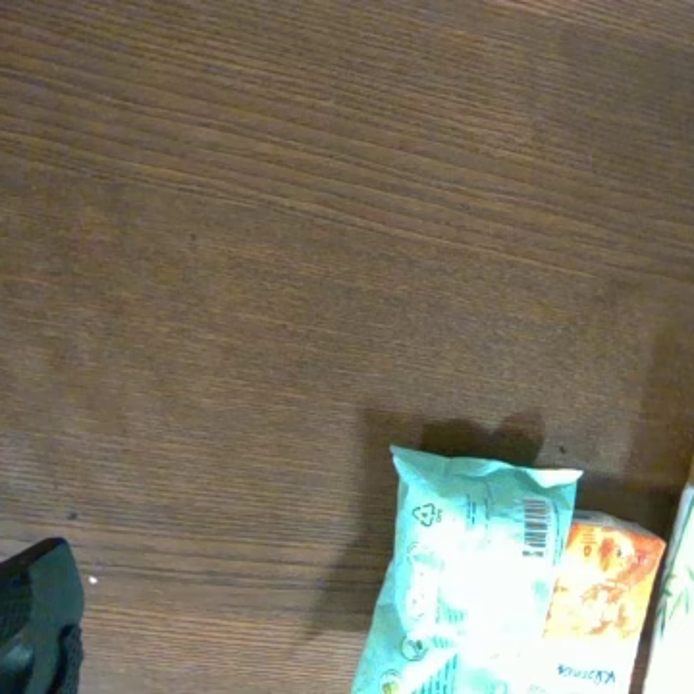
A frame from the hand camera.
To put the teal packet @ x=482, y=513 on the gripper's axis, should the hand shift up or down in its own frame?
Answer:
down
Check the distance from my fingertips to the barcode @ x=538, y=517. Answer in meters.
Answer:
0.174
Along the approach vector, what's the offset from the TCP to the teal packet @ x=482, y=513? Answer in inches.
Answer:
4.9
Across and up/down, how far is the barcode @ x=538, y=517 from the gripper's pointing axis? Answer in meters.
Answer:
right by 0.059, down by 0.102
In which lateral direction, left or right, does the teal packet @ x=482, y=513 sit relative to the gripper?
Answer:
right
